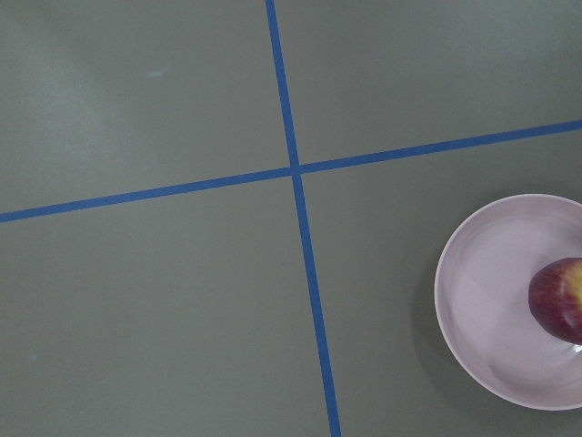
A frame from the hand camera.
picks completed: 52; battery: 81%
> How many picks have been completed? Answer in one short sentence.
52 picks have been completed.
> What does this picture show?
A round, pale pink dish holding a red and yellow fruit sits on a grey surface marked with lines.
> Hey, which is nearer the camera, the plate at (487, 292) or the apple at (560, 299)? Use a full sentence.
Of the plate at (487, 292) and the apple at (560, 299), the camera is closer to the apple.
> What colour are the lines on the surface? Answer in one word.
Blue
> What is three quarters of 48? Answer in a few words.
It is 36.
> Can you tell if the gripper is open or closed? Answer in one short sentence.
No, the gripper isn't visible in the photo.
